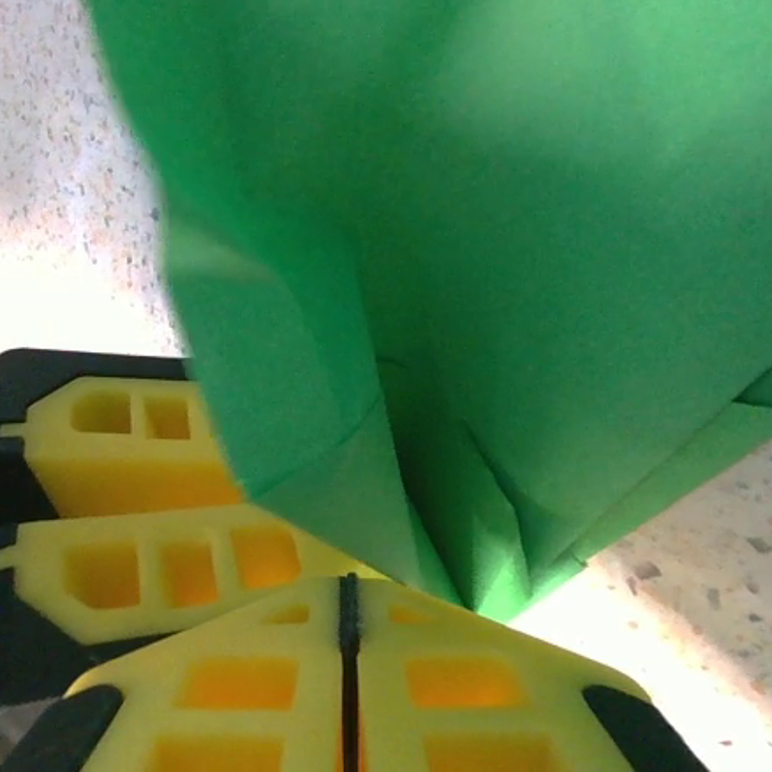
The green paper at (x=557, y=173): left or right of the hand? Return JSON.
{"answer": "right"}

what depth is the green paper at (x=557, y=173) at
[cm] No need to be exact. Return JSON.
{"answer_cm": 8}

Based on the wrist camera, what up or down move of the end effector aligns it with the green paper at (x=557, y=173) (cm)? No need to be exact. Return JSON. Use signs: + is up.
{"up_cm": 6}

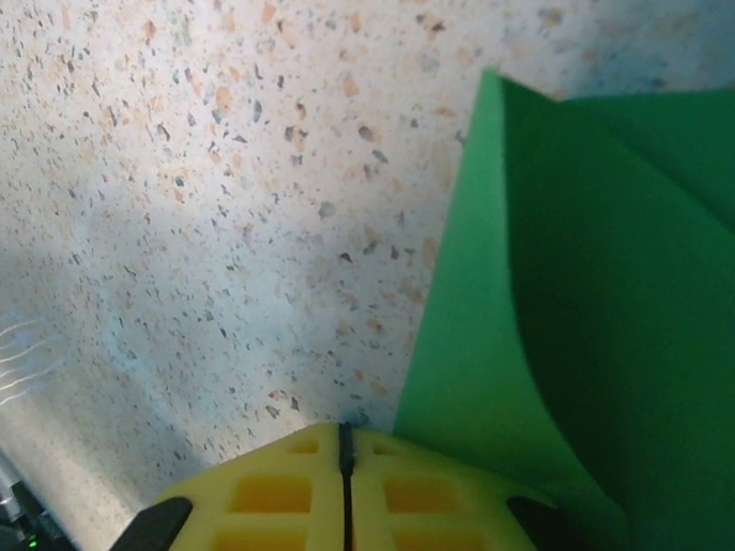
The green paper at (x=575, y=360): left or right of the hand? Return JSON.
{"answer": "right"}

what depth is the green paper at
[cm] No need to be exact. Return JSON.
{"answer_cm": 6}

Based on the wrist camera, what up or down move of the end effector aligns it with the green paper (cm)? No need to be exact. Return JSON. Use signs: + is up.
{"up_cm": 4}

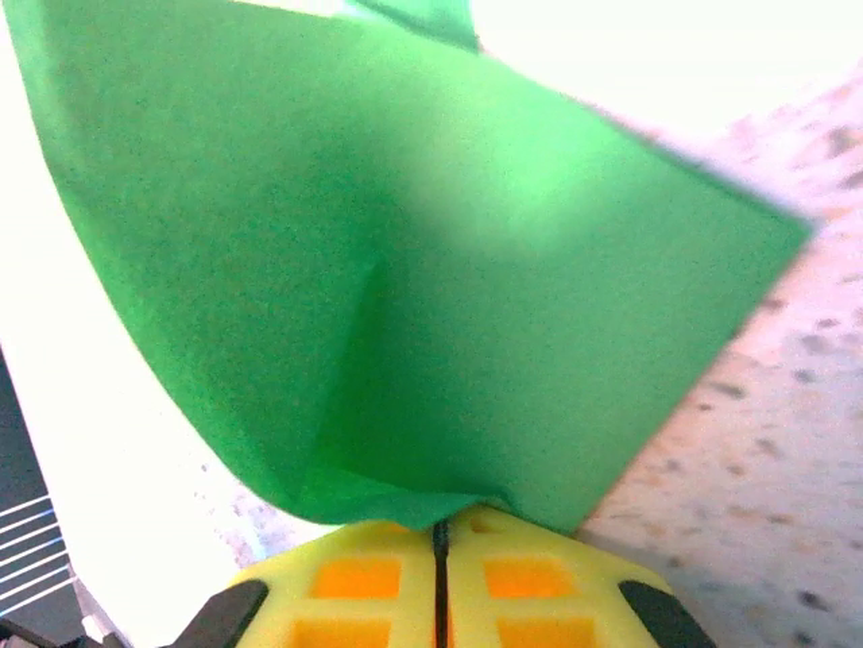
what depth is the green paper at (x=421, y=290) at
[cm] No need to be exact. Return JSON.
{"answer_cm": 8}

Based on the wrist camera, what up or down move of the end effector aligns it with the green paper at (x=421, y=290) (cm)? No need to be exact. Return JSON. Use signs: + is up.
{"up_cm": 4}

